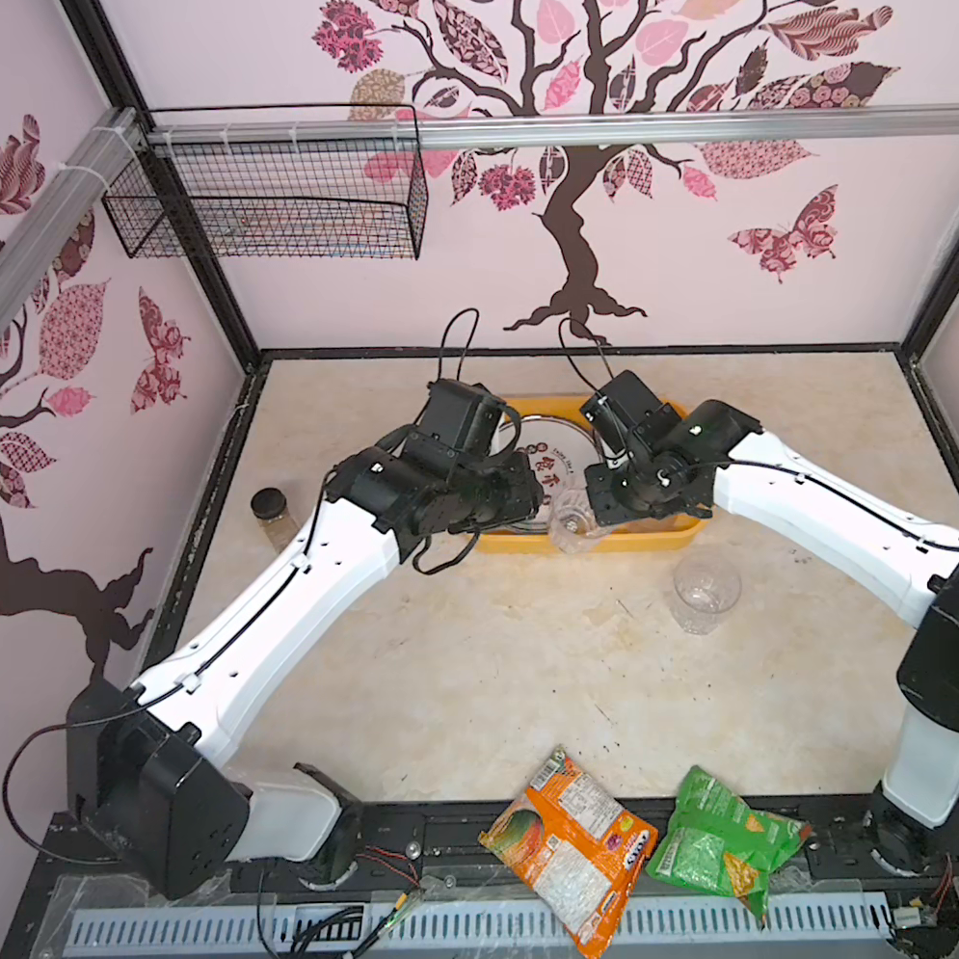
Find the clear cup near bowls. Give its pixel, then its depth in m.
(704, 591), 0.944 m
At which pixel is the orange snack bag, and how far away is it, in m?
(580, 849), 0.730 m
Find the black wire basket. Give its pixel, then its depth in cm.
(348, 182), 96.3 cm
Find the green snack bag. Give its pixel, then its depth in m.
(716, 842), 0.713 m
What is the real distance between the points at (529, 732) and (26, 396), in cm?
68.3
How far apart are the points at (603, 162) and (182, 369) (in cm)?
70.4
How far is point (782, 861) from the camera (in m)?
0.714
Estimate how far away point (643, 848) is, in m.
0.737
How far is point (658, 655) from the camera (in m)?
0.901
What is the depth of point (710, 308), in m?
1.240
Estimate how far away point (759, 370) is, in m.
1.211
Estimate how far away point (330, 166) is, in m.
0.946
